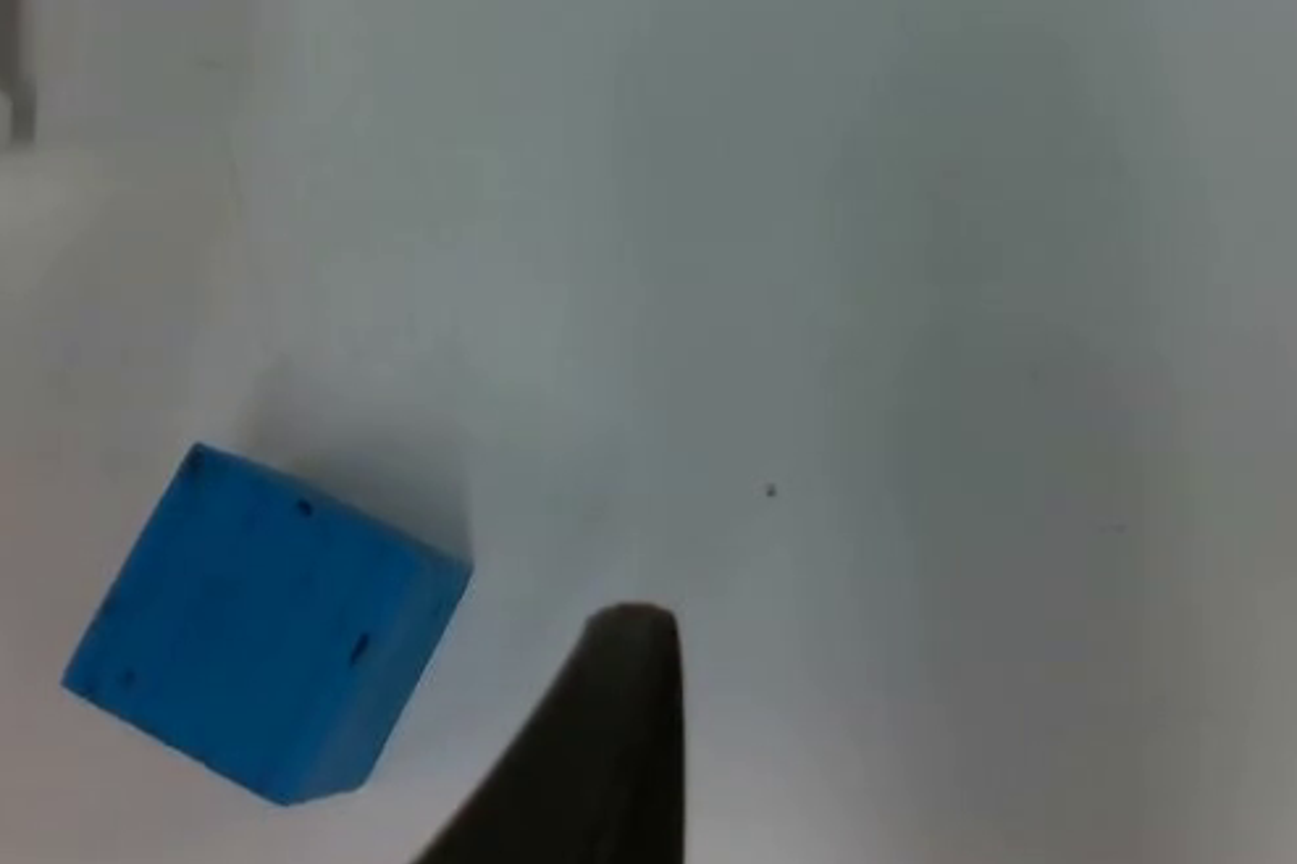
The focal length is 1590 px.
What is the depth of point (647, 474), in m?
0.35
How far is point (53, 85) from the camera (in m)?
0.38
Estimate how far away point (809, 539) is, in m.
0.34
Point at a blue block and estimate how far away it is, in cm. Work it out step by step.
Location: (269, 623)
Opposite edges: (129, 556), (405, 702)
Span in pixels = √((405 - 129)² + (702 - 556)²) = 312 px
Physical span ≈ 6.3 cm
Depth = focal length × physical span / span in pixels = 1590 × 6.3 / 312 = 32.1 cm
